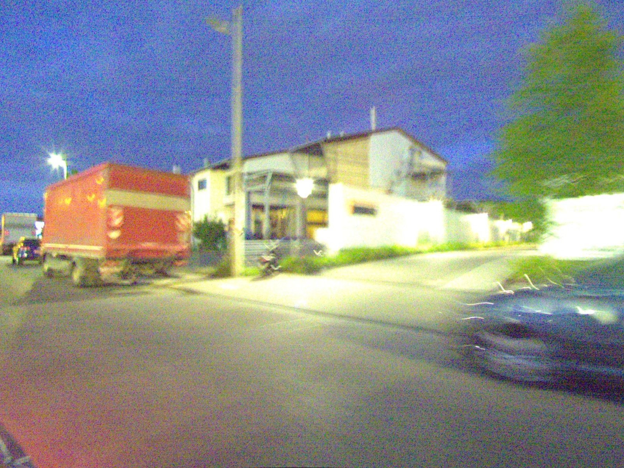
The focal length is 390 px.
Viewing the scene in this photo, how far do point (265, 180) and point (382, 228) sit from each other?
1764 cm

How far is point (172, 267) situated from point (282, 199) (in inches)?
1074

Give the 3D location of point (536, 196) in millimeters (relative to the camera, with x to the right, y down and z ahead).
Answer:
(7575, -1226, 13408)

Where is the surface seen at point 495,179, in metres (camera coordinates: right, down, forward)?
(6.57, -1.90, 14.16)

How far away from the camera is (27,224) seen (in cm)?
3608

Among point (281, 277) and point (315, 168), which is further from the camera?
point (315, 168)

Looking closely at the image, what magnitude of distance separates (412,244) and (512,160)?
14.7 m

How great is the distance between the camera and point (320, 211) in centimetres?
4189

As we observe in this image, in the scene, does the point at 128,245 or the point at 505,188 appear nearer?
the point at 128,245

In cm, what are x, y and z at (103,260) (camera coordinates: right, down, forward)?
(-643, 78, 1178)

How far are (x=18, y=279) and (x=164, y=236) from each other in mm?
7762

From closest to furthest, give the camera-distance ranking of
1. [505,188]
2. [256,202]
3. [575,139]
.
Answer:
[575,139] → [505,188] → [256,202]

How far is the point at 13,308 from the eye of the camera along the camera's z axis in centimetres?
821

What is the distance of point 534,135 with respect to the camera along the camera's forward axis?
13.2 metres

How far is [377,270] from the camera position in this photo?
16217 millimetres

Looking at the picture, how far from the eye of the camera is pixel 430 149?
4507cm

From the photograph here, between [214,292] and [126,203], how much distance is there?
350 centimetres

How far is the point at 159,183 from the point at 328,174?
26.3 meters

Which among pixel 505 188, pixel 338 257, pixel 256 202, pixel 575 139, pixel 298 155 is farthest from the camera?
pixel 298 155

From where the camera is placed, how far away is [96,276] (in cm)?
1215

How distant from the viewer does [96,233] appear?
10574 millimetres

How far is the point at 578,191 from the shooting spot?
42.2ft

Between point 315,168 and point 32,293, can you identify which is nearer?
point 32,293
